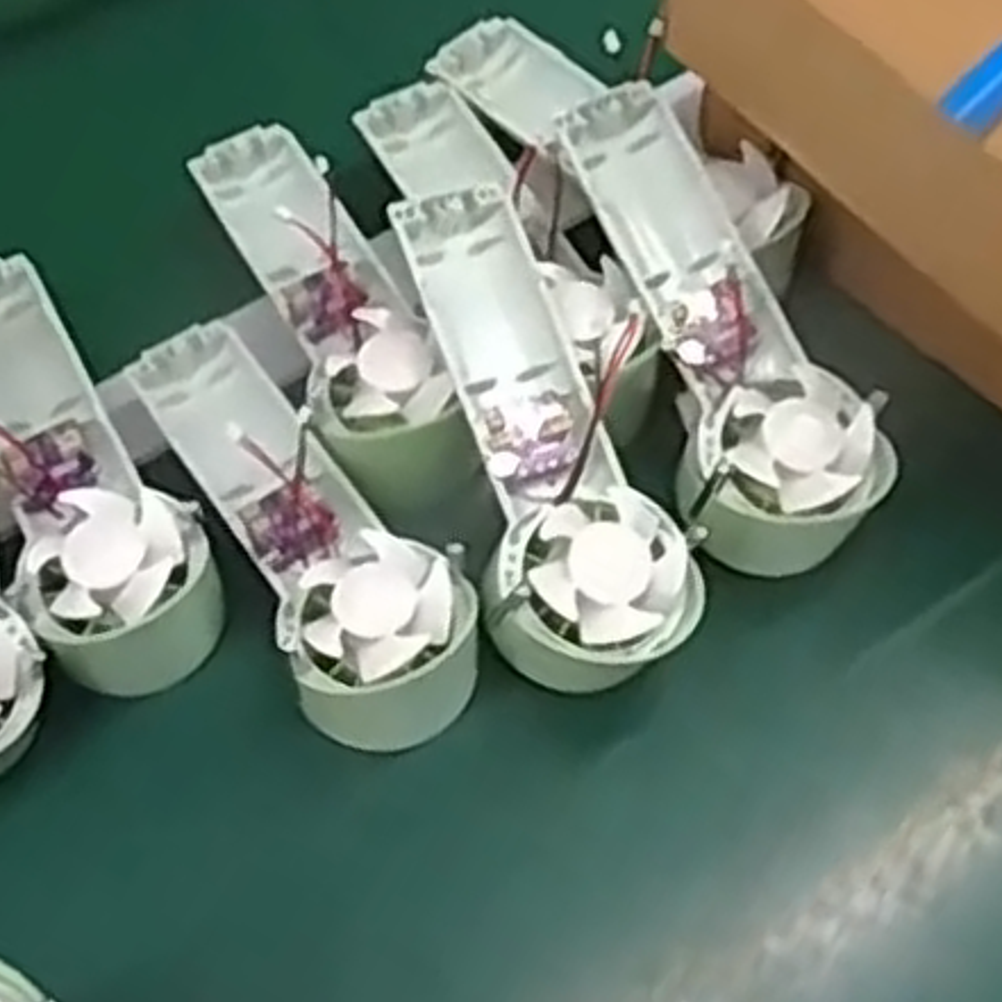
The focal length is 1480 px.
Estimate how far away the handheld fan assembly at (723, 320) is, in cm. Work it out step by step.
Opposite edges: (643, 82), (812, 570)
True size ≈ 17.8 cm
Apparent size = sqrt((812 - 643)^2 + (570 - 82)^2) = 516 px
Depth = focal length * true size / apparent size = 1480 * 17.8 / 516 = 51.1 cm
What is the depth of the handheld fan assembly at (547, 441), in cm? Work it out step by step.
Opposite edges: (395, 204), (635, 678)
True size ≈ 17.5 cm
Apparent size = sqrt((635 - 395)^2 + (678 - 204)^2) = 531 px
Depth = focal length * true size / apparent size = 1480 * 17.5 / 531 = 48.8 cm
